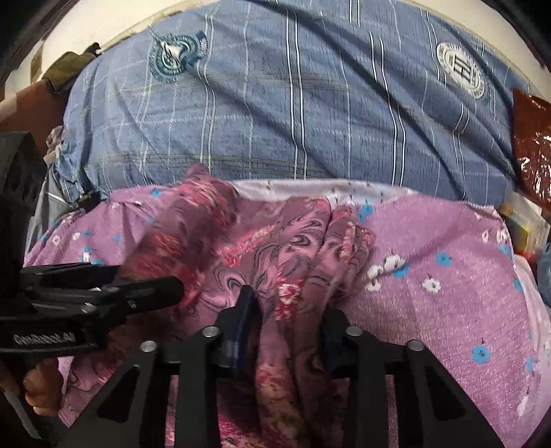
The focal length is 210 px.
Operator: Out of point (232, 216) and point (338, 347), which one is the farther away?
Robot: point (232, 216)
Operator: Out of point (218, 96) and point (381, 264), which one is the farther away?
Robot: point (218, 96)
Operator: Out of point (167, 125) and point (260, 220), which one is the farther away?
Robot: point (167, 125)
